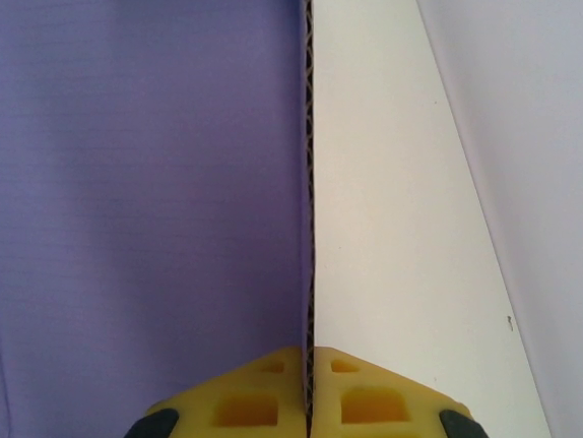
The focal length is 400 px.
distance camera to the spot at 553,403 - 500 mm
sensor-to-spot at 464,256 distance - 392 mm
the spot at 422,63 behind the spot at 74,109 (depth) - 246 mm
